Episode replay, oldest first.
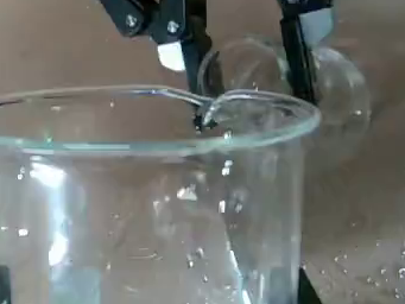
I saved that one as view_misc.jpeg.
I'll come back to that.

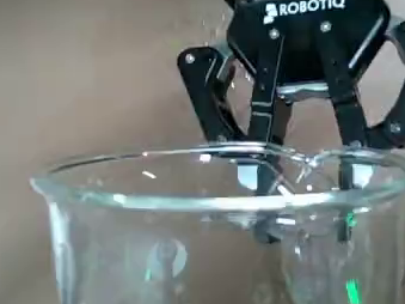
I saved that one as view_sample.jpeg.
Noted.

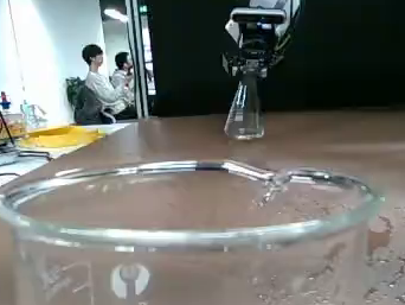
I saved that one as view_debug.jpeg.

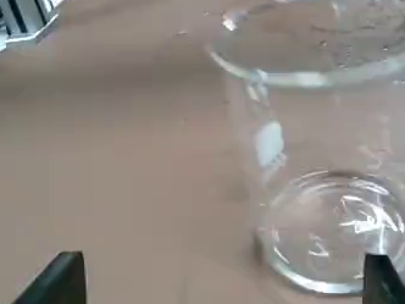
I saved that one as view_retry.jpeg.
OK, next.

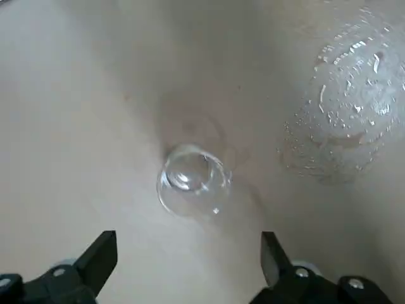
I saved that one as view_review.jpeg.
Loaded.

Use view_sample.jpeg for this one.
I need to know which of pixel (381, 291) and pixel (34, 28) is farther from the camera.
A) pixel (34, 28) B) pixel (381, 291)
A) pixel (34, 28)

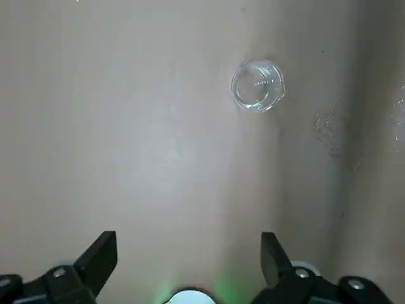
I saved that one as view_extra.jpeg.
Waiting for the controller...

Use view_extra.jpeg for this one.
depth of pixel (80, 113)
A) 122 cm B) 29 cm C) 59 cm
C) 59 cm

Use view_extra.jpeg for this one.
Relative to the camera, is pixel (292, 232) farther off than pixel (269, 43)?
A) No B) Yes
B) Yes

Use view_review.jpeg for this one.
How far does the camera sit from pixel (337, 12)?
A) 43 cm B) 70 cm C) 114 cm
A) 43 cm

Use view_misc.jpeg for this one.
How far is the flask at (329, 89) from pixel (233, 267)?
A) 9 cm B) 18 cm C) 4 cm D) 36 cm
B) 18 cm

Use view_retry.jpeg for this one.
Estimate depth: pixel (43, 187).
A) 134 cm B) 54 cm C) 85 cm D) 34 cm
D) 34 cm

